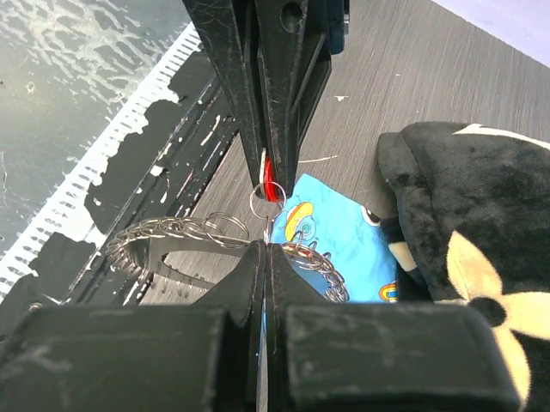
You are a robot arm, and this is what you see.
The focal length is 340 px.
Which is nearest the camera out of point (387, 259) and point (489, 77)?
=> point (387, 259)
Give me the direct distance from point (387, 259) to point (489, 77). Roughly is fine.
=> 42cm
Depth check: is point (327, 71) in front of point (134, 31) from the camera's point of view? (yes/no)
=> yes
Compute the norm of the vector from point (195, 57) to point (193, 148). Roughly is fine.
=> 13cm
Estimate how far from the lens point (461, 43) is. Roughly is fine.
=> 60cm
